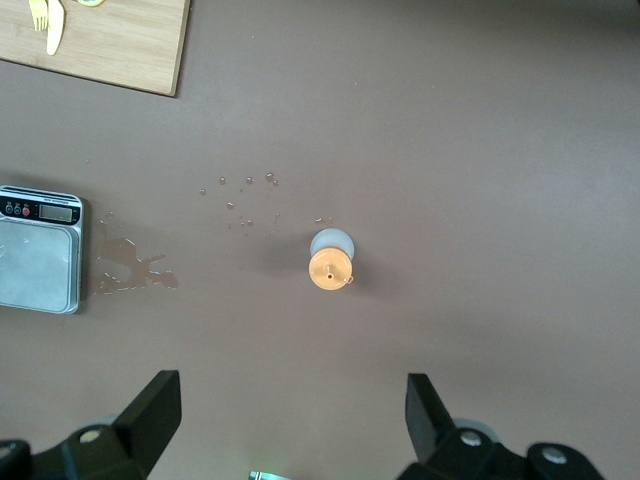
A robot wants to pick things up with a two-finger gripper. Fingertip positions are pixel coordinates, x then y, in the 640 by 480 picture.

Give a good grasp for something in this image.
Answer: [[302, 262], [359, 272]]

